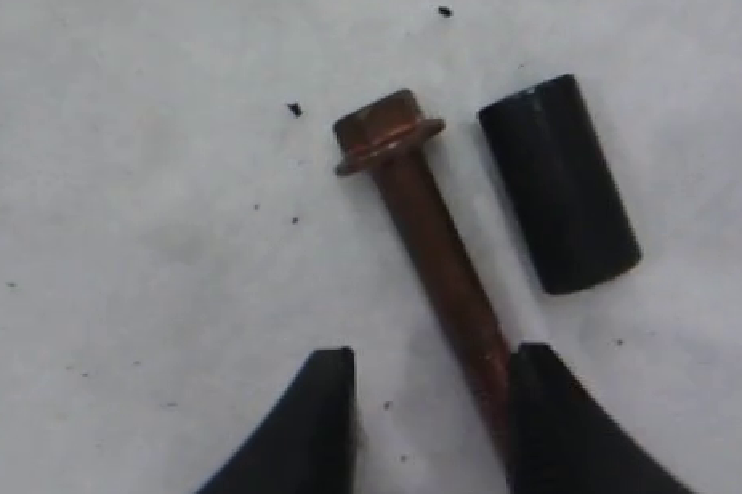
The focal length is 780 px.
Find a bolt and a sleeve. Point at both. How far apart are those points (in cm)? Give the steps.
Bolt: pixel (415, 210), depth ~ 13.0 cm
Sleeve: pixel (561, 182), depth ~ 12.8 cm
Offset across the image ~ 2.4 cm
Depth offset = 13.0 - 12.8 = 0.2 cm
Total distance = sqrt(offset across the image**2 + depth offset**2) = sqrt(2.4**2 + 0.2**2) = 2.4 cm
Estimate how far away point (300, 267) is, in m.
0.15
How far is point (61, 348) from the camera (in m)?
0.15
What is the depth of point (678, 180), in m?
0.14
